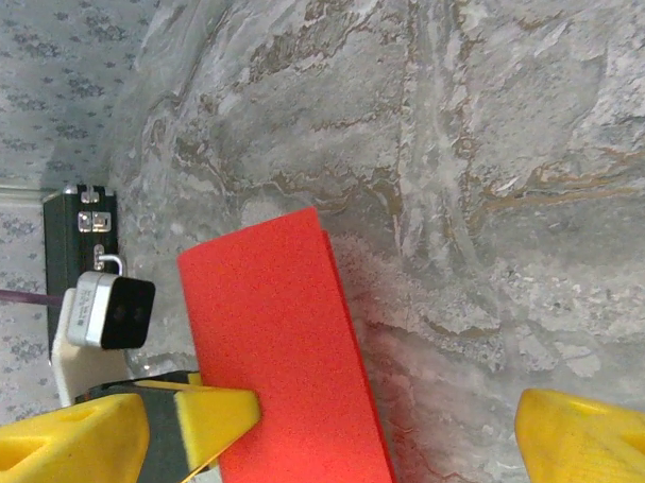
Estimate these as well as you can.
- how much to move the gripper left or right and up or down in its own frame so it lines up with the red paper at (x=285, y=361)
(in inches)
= left by 0.9, down by 2.5
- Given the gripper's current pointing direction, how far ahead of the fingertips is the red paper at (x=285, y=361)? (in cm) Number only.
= 9.4
